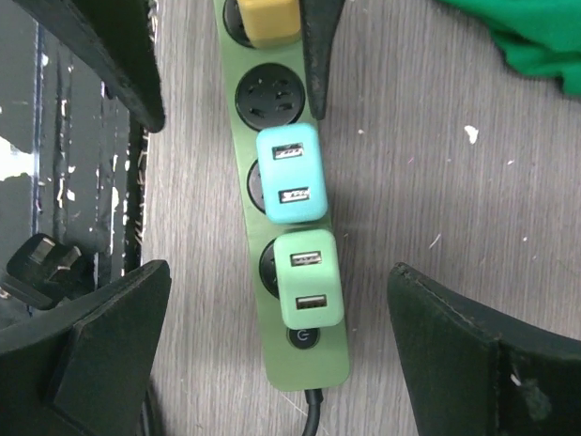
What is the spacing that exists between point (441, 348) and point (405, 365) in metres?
0.033

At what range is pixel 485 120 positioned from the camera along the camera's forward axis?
233 mm

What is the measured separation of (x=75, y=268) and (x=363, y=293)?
169mm

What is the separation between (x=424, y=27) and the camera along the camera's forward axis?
0.234 m

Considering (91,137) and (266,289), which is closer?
(266,289)

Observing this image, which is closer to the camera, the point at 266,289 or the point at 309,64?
the point at 309,64

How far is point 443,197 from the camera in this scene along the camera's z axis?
236 mm

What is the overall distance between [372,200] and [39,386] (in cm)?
19.5

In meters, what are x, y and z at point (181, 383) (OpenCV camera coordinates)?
(-0.068, 0.103, 0.249)

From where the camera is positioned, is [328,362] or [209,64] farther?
[209,64]

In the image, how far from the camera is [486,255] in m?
0.235

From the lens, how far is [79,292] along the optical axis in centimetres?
23.7

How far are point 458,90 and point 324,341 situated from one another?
0.524 ft

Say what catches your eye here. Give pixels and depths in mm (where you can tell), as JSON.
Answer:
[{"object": "power button", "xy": [303, 336]}, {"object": "green plug", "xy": [309, 278], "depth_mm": 165}, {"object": "green strip", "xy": [318, 363], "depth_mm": 213}]

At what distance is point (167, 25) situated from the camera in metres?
0.244

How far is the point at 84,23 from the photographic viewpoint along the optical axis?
0.122 meters

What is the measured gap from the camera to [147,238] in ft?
0.815

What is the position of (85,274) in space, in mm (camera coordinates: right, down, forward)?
(-128, 36, 250)
